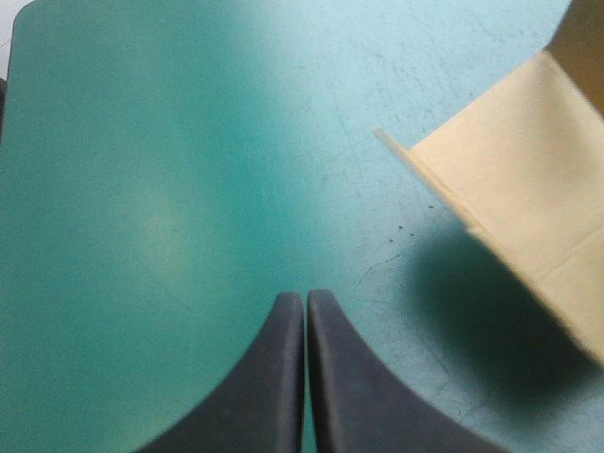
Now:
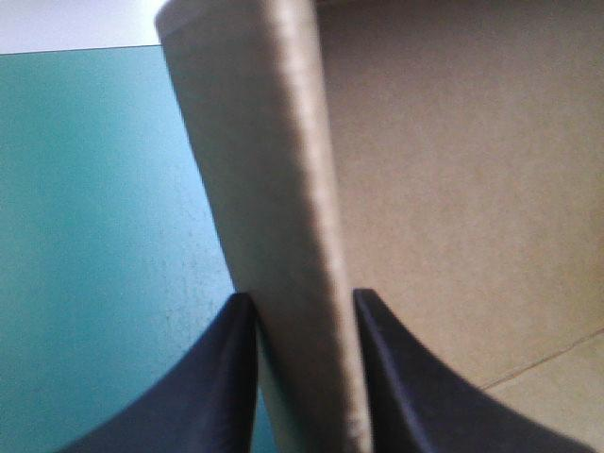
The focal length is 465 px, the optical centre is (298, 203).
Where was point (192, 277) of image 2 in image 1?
[451, 82]
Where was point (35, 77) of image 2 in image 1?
out of view
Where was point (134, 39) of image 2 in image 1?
out of view
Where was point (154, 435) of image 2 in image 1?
on the gripper
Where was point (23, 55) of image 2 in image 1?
out of view
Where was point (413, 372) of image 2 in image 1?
on the gripper
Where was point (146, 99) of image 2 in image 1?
out of view
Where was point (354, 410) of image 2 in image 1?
moved
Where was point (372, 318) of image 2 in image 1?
on the gripper
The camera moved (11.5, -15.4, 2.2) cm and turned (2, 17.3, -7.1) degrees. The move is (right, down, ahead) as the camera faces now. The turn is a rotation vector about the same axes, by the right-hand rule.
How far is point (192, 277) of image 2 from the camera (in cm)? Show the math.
Same point in image 1: (451, 82)
Lens distortion: small
With the camera's turn undone = (451, 82) rotated by (-2, -17.3, 7.1) degrees = (317, 115)
Parallax in y = 115 - 277 = -162 px
Pixels from centre = 115 - 203 = -88 px
Depth = (focal length * move down - pixels from centre * move ahead) / parallax = (465 * (-15.4) - (-88) * 2.2) / (-162) = (-7161 - (-193.6)) / (-162) = -6967.4 / (-162) = 43.0 cm
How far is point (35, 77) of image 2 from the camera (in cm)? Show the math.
Same point in image 1: out of view, so can't triangulate
Estimated depth ~ 51.9 cm
